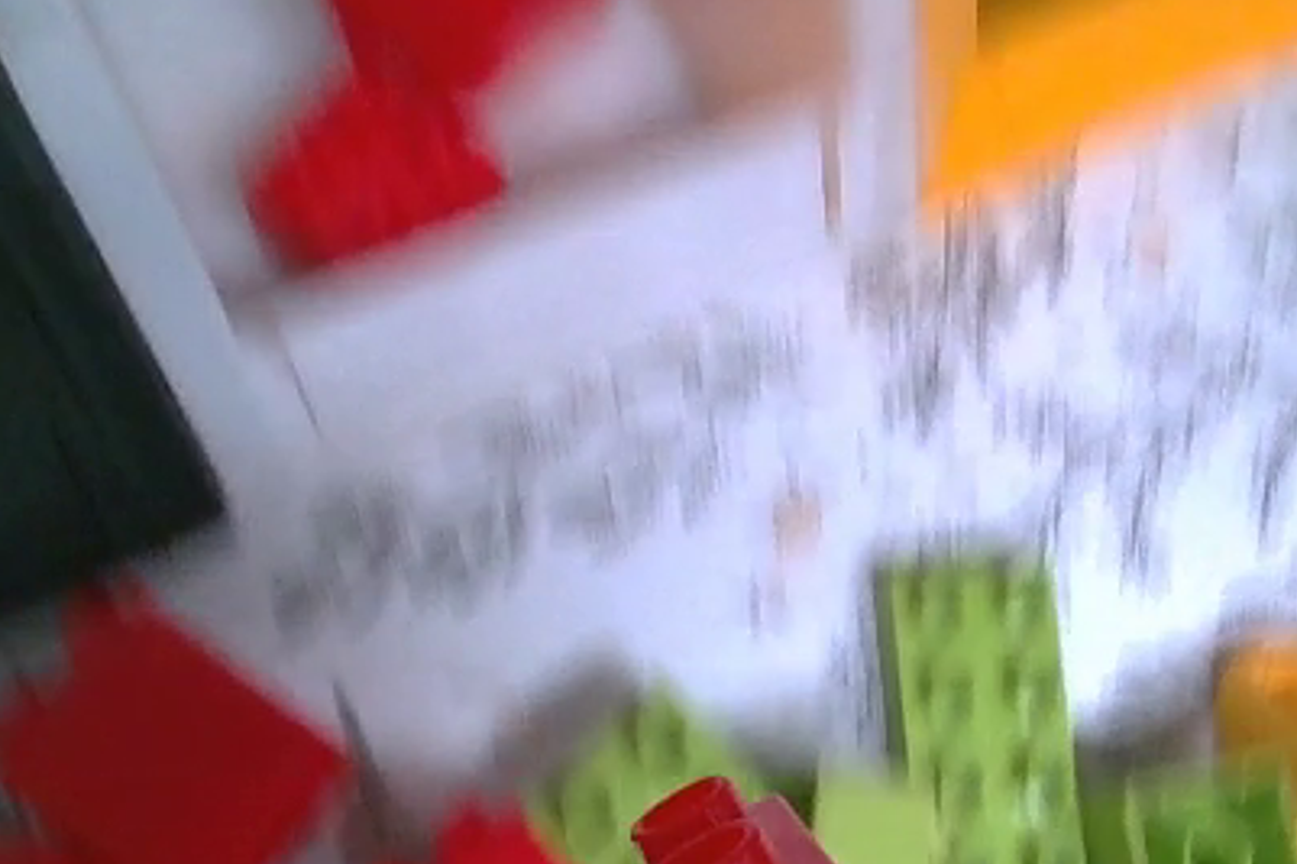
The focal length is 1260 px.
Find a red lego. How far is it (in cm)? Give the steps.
Position in the image: (156, 762)
Edge pixels: (87, 857), (232, 670)
Apparent span = √((232 - 87)² + (857 - 670)²) = 237 px
Actual span ≈ 3.2 cm
Distance from the camera = focal length · actual span / apparent span = 1260 · 3.2 / 237 = 17.0 cm
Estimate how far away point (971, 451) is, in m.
0.243
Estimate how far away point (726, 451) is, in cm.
23.3
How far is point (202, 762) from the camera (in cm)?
17.8
